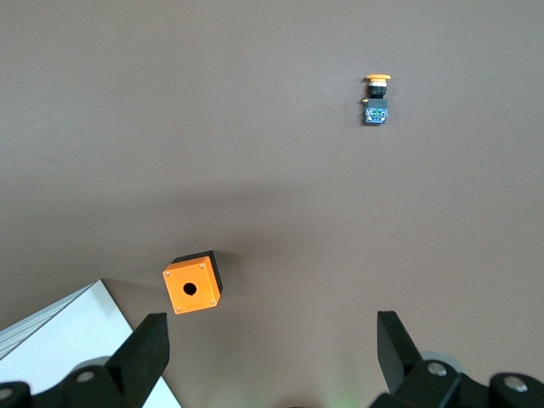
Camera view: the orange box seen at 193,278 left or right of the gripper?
left

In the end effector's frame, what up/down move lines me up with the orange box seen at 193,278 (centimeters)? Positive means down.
13.3

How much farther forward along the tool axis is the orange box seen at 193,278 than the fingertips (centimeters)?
40.0

